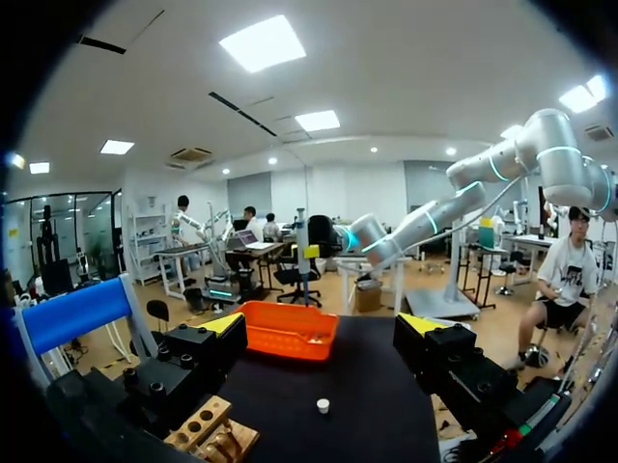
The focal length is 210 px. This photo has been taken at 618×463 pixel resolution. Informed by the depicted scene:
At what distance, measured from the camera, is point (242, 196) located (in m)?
5.939

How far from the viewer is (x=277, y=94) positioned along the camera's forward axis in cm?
197.1

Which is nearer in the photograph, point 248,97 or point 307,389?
point 307,389

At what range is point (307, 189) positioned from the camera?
5.533 m

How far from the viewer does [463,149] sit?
130.17 inches

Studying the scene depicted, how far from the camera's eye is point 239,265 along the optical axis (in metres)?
3.383

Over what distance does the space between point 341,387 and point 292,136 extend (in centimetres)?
385.8

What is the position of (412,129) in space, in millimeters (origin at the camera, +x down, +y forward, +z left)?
(-2021, 3043, -1708)

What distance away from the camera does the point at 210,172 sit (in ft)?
15.509

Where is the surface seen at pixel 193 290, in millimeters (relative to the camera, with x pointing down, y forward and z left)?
(664, 2302, 1657)

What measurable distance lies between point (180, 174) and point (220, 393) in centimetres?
568.0

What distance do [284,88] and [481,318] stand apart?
3432 millimetres

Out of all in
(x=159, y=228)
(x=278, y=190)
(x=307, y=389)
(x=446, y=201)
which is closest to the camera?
(x=307, y=389)

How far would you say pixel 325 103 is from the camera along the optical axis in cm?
232.1

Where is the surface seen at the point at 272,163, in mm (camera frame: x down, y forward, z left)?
(-1944, 4801, 1148)

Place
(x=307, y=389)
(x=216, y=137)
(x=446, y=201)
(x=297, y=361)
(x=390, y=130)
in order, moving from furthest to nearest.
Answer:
1. (x=390, y=130)
2. (x=216, y=137)
3. (x=446, y=201)
4. (x=297, y=361)
5. (x=307, y=389)

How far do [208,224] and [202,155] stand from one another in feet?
6.094

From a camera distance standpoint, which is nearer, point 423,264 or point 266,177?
point 423,264

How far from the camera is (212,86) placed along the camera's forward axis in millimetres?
1520

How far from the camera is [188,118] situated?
202.2 centimetres

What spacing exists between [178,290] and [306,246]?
3583 millimetres

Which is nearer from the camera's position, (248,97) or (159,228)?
(248,97)

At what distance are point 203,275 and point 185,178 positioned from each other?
8.982 ft
